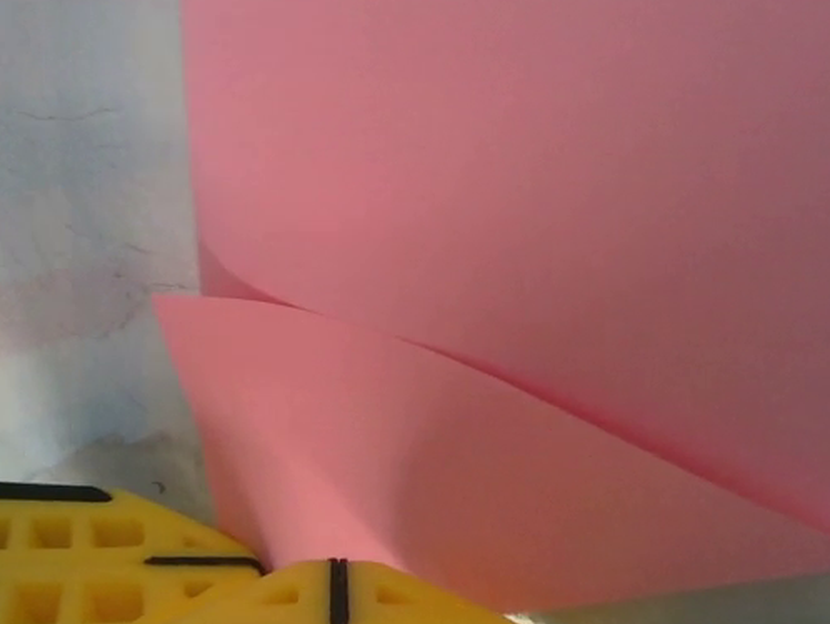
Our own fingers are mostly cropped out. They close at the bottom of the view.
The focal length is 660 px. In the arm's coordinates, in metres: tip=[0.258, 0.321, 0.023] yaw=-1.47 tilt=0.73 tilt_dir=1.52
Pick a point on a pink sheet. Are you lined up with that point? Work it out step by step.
Pink sheet: at (569, 169)
Where the gripper would land, going straight down: (401, 549)
Gap right in the picture ~ 0.021 m
Gap up in the picture ~ 0.059 m
Picture right, in the arm's axes = (cos(yaw), sin(yaw)) = (cos(-1.47), sin(-1.47)) = (0.101, -0.995)
Picture up, in the arm's axes = (-sin(yaw), cos(yaw)) = (0.995, 0.101)
Move = gap right * picture right + gap up * picture up = 0.021 * (0.101, -0.995) + 0.059 * (0.995, 0.101) = (0.061, -0.015) m
New position = tip + move = (0.258, 0.321) + (0.061, -0.015) = (0.319, 0.306) m
Distance to move = sqrt(0.061**2 + (-0.015)**2) = 0.063 m
Lined up (within 0.02 m)? 0.063 >= 0.02, so no
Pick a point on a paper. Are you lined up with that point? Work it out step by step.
Paper: at (359, 444)
Where the gripper would land, going straight down: (401, 549)
Gap right in the picture ~ -0.008 m
Gap up in the picture ~ 0.016 m
Picture right, in the arm's axes = (cos(yaw), sin(yaw)) = (cos(-1.47), sin(-1.47)) = (0.101, -0.995)
Picture up, in the arm's axes = (-sin(yaw), cos(yaw)) = (0.995, 0.101)
Move = gap right * picture right + gap up * picture up = -0.008 * (0.101, -0.995) + 0.016 * (0.995, 0.101) = (0.015, 0.010) m
New position = tip + move = (0.258, 0.321) + (0.015, 0.010) = (0.273, 0.331) m
Distance to move = sqrt(0.015**2 + 0.010**2) = 0.018 m
Lined up (within 0.02 m)? 0.018 < 0.02, so yes
